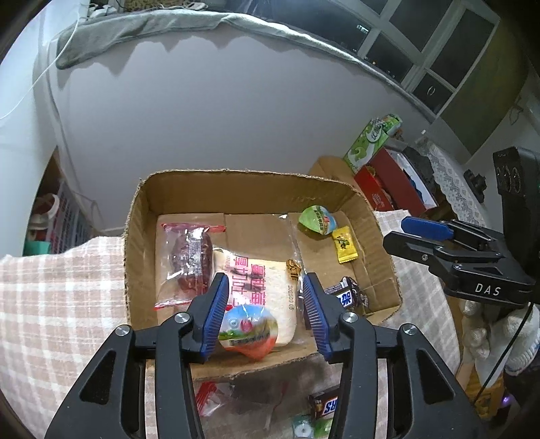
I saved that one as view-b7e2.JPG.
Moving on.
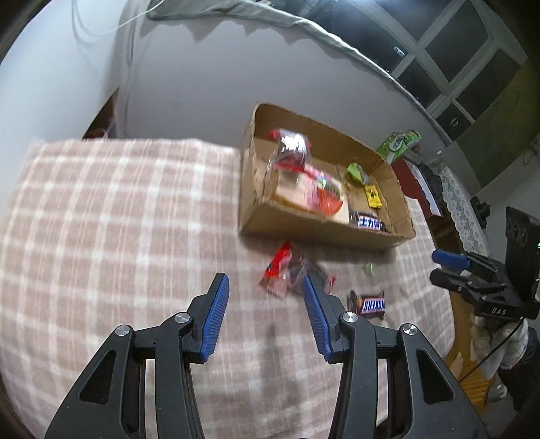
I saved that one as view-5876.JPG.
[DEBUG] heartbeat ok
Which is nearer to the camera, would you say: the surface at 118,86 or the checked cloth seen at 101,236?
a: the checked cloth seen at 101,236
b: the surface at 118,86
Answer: a
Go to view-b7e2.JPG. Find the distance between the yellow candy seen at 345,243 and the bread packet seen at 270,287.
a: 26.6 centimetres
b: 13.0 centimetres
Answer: b
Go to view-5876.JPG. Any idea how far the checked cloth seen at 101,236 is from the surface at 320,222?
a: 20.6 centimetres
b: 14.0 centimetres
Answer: a
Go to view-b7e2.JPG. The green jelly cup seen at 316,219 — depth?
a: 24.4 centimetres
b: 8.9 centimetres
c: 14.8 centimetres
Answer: a
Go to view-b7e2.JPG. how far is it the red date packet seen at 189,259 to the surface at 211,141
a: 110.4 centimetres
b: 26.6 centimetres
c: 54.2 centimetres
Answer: c
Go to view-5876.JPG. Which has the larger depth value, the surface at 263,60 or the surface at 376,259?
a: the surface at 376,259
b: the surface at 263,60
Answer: b
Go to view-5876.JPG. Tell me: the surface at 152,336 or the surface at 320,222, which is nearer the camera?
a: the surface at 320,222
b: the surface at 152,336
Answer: b
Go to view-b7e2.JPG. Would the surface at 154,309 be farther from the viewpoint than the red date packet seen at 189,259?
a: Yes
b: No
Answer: a
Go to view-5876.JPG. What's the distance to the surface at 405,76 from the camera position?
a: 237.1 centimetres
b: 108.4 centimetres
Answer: b
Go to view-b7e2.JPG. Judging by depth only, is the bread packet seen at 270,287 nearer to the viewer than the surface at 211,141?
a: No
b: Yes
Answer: b
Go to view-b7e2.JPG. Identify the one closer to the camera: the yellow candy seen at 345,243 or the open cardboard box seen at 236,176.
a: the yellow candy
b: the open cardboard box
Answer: b
